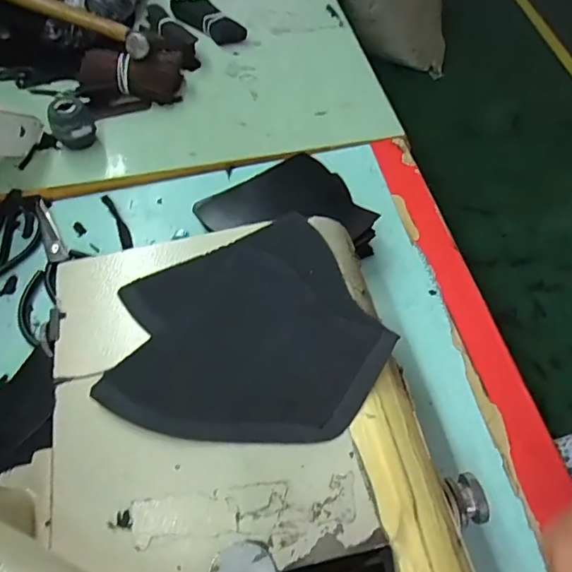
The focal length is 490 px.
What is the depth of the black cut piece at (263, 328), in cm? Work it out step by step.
Edge pixels: (100, 377), (378, 377)
Real span ≈ 17.4 cm
Span in pixels = 378 - 100 = 278 px
Depth = focal length * real span / span in pixels = 490 * 17.4 / 278 = 30.7 cm
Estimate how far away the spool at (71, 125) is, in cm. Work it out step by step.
Edge pixels: (70, 94), (70, 150)
Real span ≈ 6.5 cm
Span in pixels = 150 - 94 = 56 px
Depth = focal length * real span / span in pixels = 490 * 6.5 / 56 = 56.9 cm
